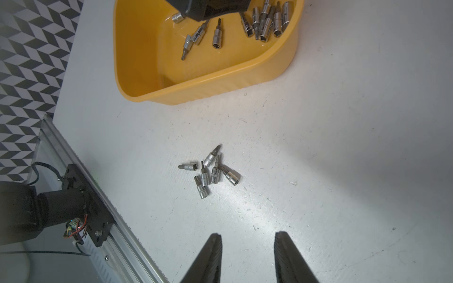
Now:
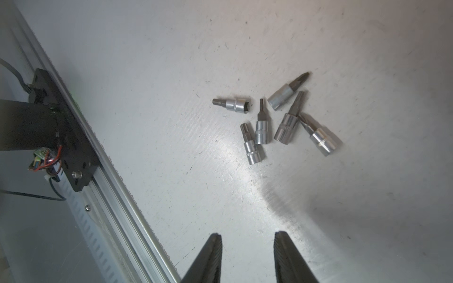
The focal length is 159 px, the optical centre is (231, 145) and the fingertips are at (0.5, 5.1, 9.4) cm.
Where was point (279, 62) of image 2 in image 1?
[207, 141]
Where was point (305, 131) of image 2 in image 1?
[223, 174]
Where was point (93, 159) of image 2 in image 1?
[110, 219]
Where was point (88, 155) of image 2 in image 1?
[106, 217]
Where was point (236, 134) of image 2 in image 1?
[193, 182]
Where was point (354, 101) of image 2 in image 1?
[242, 154]
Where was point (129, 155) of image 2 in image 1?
[134, 210]
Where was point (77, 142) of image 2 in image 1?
[98, 209]
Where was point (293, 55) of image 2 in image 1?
[213, 137]
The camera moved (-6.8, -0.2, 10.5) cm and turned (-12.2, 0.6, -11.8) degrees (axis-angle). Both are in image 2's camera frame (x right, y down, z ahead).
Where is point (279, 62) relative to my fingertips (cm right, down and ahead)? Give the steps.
In image 1: (207, 141)
Lens distortion: small
Without the rotation = (207, 141) rotated by (12.2, -0.6, 11.8) degrees = (209, 101)
Parallax in x = 209 - 279 = -70 px
Pixels from centre = 209 - 231 = -22 px
Depth = (focal length × move right - pixels from centre × move ahead) / parallax = (159 × (-6.8) - (-22) × 10.5) / (-70) = (-1081.2 - (-231)) / (-70) = -850.2 / (-70) = 12.1 cm
Right of the camera ≈ 3.6 cm
Down from the camera ≈ -5.9 cm
From the fingertips = (right, down, depth) - fingertips = (3.6, -5.9, 12.1) - (0.5, 5.1, 9.4) = (3.1, -11.0, 2.7) cm
Would closing now pinch that exact spot? no
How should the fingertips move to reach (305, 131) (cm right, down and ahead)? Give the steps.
In image 1: (223, 174)
Lens distortion: small
Without the rotation = (223, 174) rotated by (12.2, -0.6, 11.8) degrees = (219, 138)
Parallax in x = 219 - 305 = -86 px
Pixels from centre = 219 - 231 = -12 px
Depth = (focal length × move right - pixels from centre × move ahead) / parallax = (159 × (-6.8) - (-12) × 10.5) / (-86) = (-1081.2 - (-126)) / (-86) = -955.2 / (-86) = 11.1 cm
Right of the camera = (x - centre x) × depth / focal length = (305 - 231) × 11.1 / 159 = 5.2 cm
Down from the camera = (y - centre y) × depth / focal length = (131 - 145) × 11.1 / 159 = -1.0 cm
From the fingertips = (right, down, depth) - fingertips = (5.2, -1.0, 11.1) - (0.5, 5.1, 9.4) = (4.7, -6.1, 1.7) cm
Would closing now pinch that exact spot? no
